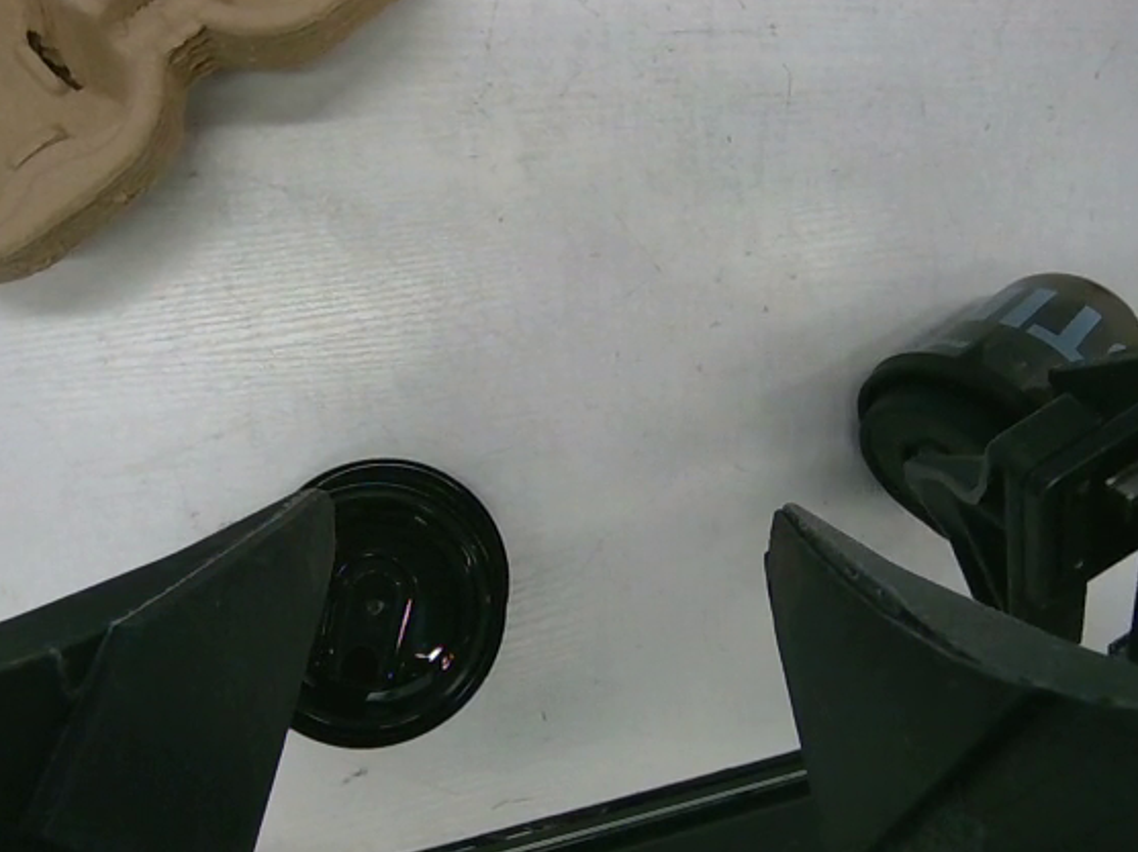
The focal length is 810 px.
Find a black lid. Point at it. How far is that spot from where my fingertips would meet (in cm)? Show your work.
Where the fingertips would meet: pixel (546, 516), depth: about 14.9 cm
Black lid: pixel (411, 628), depth: about 28.5 cm
Ahead = object depth - fingertip depth = 28.5 - 14.9 = 13.6 cm
Right of the fingertips: about -5.2 cm
Down from the fingertips: about 5.5 cm
Straight-line distance = sqrt(ahead^2 + right^2 + down^2) = sqrt(13.6^2 + (-5.2)^2 + 5.5^2) = 15.6 cm
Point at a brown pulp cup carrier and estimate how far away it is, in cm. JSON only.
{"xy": [72, 35], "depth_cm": 23.8}
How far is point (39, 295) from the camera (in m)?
0.28
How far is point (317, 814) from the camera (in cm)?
30.4
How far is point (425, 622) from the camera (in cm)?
28.5
